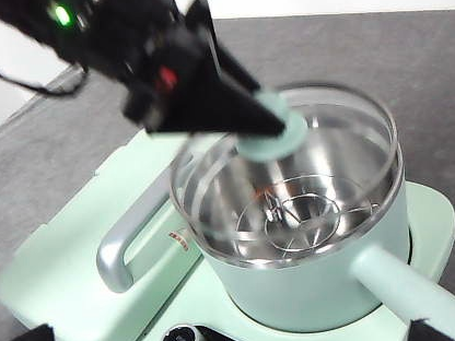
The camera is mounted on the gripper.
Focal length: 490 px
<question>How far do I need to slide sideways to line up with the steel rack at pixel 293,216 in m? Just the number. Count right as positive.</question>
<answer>+0.044</answer>
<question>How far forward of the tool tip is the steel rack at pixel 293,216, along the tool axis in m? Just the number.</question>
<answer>0.224</answer>
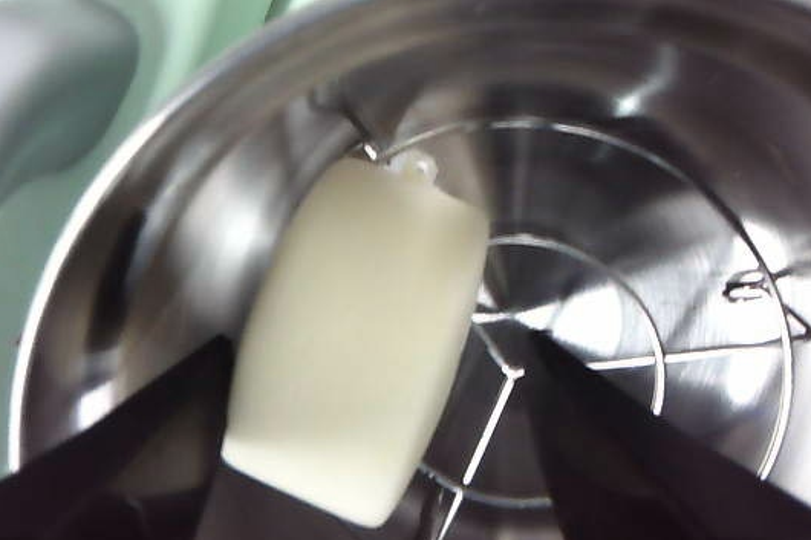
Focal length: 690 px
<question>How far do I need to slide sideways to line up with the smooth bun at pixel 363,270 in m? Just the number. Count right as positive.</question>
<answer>-0.003</answer>
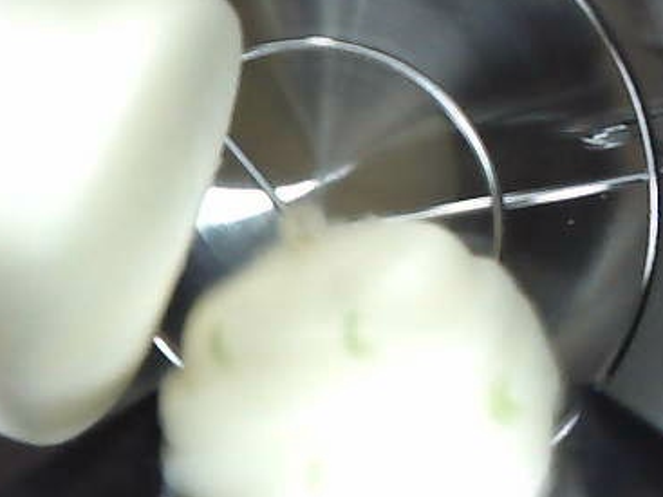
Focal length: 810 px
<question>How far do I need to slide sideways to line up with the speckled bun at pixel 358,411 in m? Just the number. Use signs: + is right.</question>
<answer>-0.003</answer>
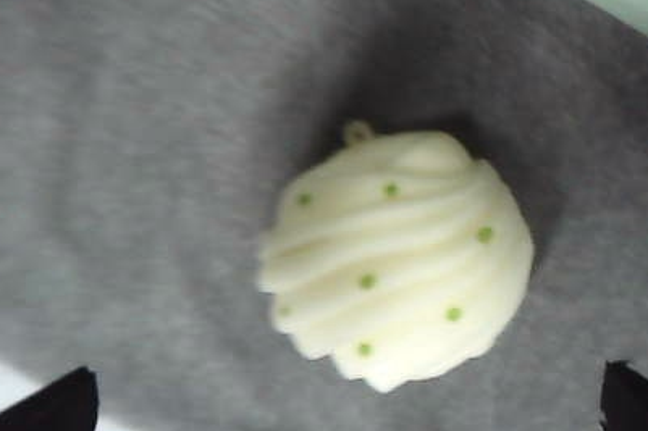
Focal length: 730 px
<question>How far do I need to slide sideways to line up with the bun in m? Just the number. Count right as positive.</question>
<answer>+0.008</answer>
